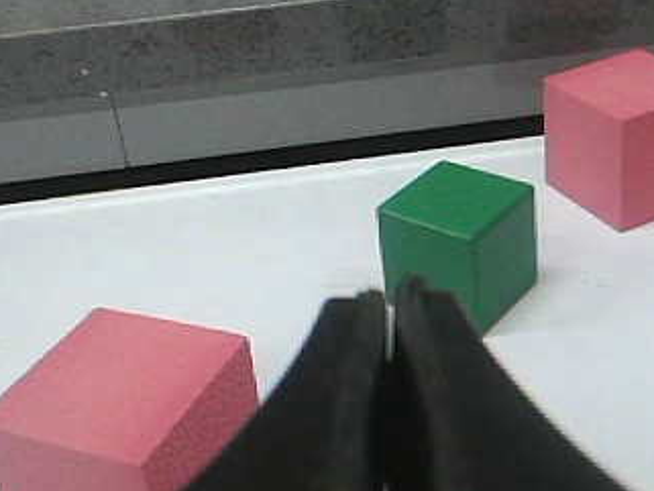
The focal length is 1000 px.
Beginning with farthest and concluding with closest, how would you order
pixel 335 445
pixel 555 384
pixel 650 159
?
1. pixel 650 159
2. pixel 555 384
3. pixel 335 445

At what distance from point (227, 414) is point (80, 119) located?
0.891 ft

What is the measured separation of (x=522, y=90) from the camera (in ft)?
1.79

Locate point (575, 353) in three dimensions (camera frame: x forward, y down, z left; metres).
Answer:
(0.399, 0.043, -0.098)

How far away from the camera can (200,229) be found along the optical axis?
0.52 meters

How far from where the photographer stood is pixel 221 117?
0.55 m

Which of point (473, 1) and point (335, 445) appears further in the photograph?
point (473, 1)

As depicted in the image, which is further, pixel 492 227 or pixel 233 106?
pixel 233 106

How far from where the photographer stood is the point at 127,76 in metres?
0.53

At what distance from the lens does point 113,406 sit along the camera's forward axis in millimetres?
314

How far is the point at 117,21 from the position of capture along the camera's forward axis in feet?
1.68

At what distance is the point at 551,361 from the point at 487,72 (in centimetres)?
19.8

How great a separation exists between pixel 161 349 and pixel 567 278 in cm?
19.3

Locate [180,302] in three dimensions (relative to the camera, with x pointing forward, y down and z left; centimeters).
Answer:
(46.5, 2.5, 6.6)

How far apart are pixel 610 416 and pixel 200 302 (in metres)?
0.19

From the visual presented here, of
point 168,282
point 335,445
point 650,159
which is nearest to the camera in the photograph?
point 335,445

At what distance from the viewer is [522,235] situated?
417 mm

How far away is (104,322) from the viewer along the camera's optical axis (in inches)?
13.75

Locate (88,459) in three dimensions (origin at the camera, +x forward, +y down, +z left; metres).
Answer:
(0.301, 0.060, 0.068)

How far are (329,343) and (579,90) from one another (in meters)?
0.38

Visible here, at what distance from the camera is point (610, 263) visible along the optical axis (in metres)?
0.45
